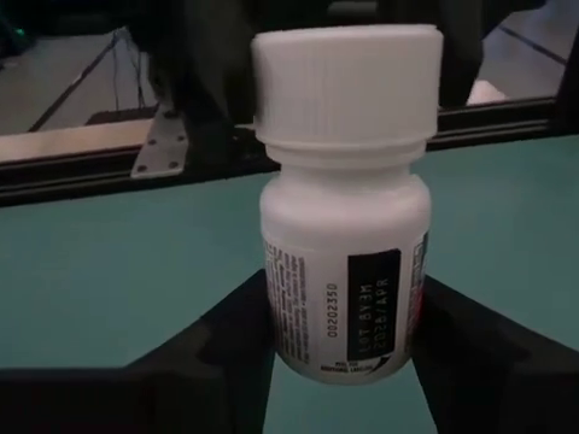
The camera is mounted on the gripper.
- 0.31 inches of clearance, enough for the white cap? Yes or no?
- no
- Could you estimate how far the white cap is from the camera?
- The camera sees the white cap at a depth of 2.4 inches.
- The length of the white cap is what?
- Measured end to end, the white cap is approximately 1.2 inches.
